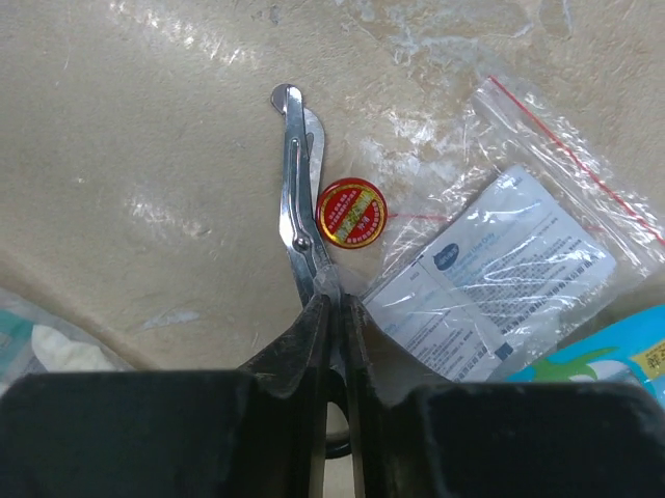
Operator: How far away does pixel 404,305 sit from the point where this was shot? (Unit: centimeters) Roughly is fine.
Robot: 16 cm
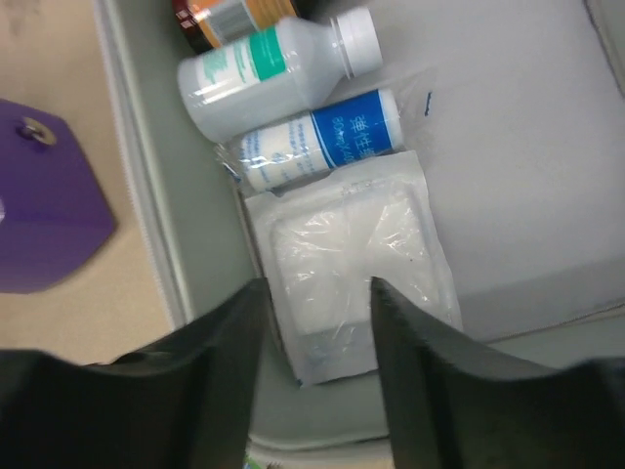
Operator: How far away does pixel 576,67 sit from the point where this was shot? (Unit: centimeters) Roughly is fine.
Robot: 19 cm
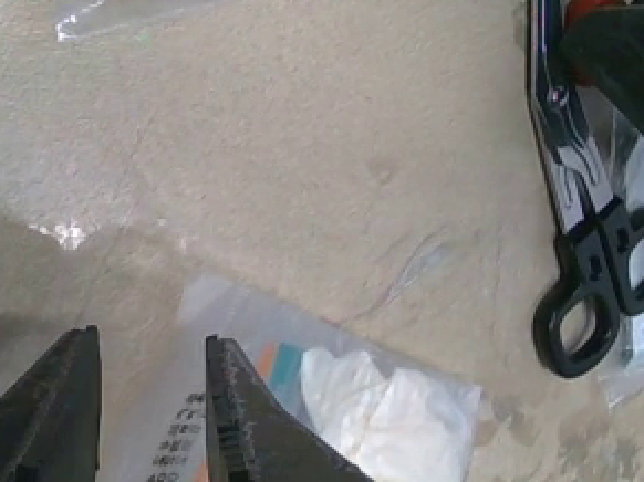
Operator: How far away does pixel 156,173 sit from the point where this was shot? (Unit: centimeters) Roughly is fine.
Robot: 16 cm
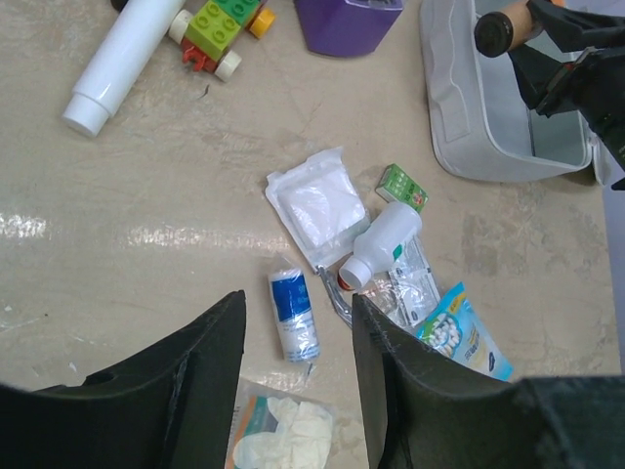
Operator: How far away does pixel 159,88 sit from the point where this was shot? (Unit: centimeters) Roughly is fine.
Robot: 33 cm
